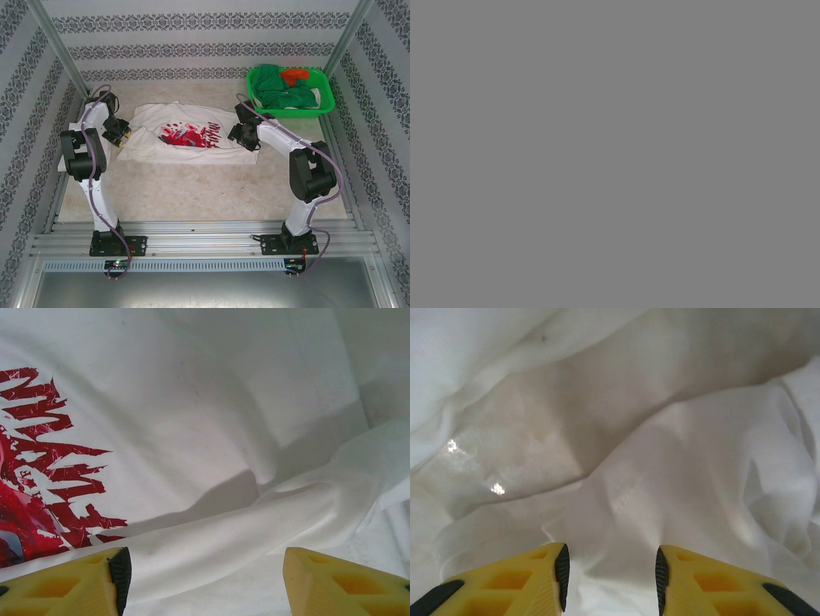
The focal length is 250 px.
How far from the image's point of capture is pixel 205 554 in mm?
159

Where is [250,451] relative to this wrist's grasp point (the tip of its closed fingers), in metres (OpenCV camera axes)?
(0.026, -0.043, 0.055)

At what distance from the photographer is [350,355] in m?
0.126

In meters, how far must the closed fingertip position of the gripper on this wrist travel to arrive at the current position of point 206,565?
0.072

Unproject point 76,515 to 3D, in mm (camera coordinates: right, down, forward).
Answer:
(-98, 39, 191)

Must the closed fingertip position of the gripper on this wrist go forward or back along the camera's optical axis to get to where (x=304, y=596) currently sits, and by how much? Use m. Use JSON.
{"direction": "back", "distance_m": 0.018}

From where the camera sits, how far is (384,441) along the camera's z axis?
0.405ft

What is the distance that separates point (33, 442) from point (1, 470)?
3.9cm

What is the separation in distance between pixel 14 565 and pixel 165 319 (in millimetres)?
234

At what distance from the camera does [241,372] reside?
0.464ft

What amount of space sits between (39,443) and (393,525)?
23.8 cm

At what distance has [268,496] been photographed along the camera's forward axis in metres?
0.145

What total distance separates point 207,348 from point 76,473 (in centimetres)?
12.7

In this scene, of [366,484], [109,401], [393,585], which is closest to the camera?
[393,585]

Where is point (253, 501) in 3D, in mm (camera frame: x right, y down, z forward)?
(30, 23, 153)

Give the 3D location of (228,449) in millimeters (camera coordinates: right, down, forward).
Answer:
(14, -9, 151)

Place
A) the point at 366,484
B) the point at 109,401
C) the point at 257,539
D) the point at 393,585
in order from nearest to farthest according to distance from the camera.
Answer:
the point at 393,585 < the point at 366,484 < the point at 257,539 < the point at 109,401

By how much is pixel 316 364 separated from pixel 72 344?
15.3 centimetres

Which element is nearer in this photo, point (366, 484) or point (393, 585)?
point (393, 585)

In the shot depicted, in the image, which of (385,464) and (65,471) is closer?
(385,464)

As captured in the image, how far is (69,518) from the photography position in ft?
0.632

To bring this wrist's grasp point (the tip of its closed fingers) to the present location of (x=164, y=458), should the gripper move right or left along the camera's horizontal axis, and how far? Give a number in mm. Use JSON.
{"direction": "left", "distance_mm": 27}

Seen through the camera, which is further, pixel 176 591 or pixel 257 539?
pixel 176 591

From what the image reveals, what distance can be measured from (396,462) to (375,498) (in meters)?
0.021

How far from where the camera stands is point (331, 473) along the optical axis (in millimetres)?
127

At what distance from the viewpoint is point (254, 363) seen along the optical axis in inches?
5.45

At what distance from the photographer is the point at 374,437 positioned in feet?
0.410
